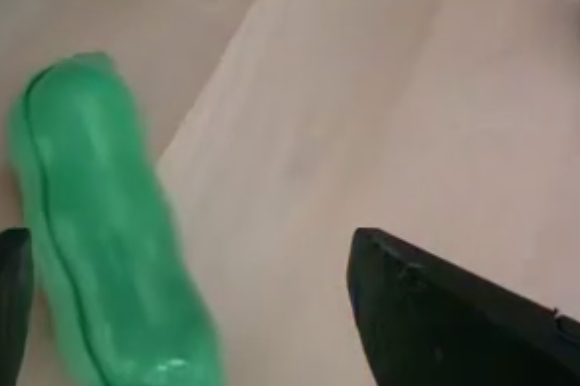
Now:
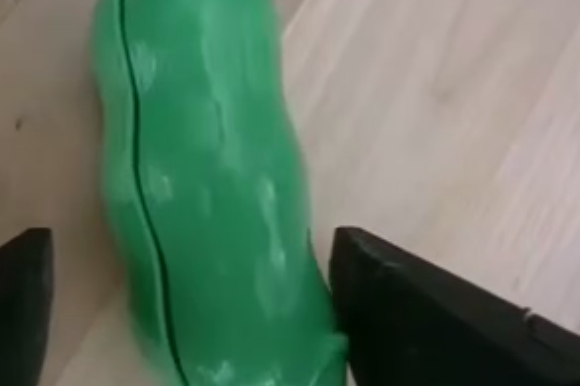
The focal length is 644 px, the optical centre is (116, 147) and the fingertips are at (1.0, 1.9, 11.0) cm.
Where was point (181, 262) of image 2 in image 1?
[89, 286]
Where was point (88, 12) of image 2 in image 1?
[5, 118]
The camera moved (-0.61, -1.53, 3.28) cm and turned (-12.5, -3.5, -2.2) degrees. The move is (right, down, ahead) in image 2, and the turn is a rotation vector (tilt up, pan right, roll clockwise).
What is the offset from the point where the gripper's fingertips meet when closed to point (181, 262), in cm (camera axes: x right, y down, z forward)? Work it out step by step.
Same point in image 1: (89, 286)
Lens distortion: small
With the camera's turn undone = (89, 286) rotated by (12.5, 3.5, 2.2) degrees = (126, 143)
Parallax in y = 143 − 262 = -119 px
Pixels from centre = 143 − 147 = -4 px
Depth = (focal length × move down − pixels from centre × move ahead) ÷ parallax = (644 × (-1.53) − (-4) × 3.28) ÷ (-119) = (-985.32 − (-13.12)) ÷ (-119) = -972.2 ÷ (-119) = 8.2 cm
Right of the camera = (x − centre x) × depth ÷ focal length = (181 − 116) × 8.2 ÷ 644 = 0.8 cm
Down from the camera = (y − centre y) × depth ÷ focal length = (262 − 147) × 8.2 ÷ 644 = 1.5 cm
Offset = (right, down, depth) − fingertips = (0.8, 1.5, 8.2) − (1.0, 1.9, 11.0) = (-0.2, -0.4, -2.8) cm
Would closing now pinch that exact spot? maybe
